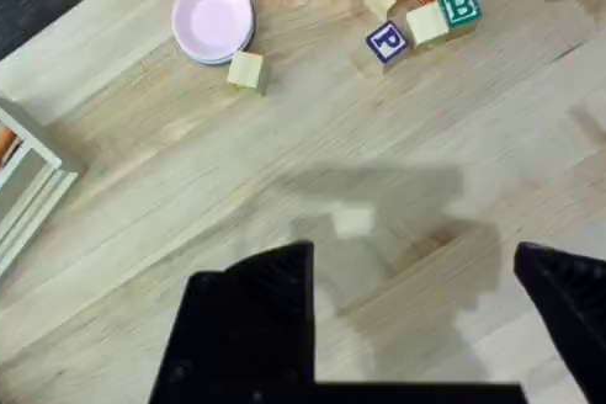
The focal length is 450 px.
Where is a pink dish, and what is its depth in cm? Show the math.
Location: (212, 22)
Edges: (174, 31), (250, 31)
Apparent size = 250 - 174 = 76 px
True size ≈ 7.8 cm
Distance from the camera = focal length · true size / apparent size = 450 · 7.8 / 76 = 46.2 cm
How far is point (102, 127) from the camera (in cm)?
46.8
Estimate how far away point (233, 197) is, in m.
0.449
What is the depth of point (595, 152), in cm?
40.7
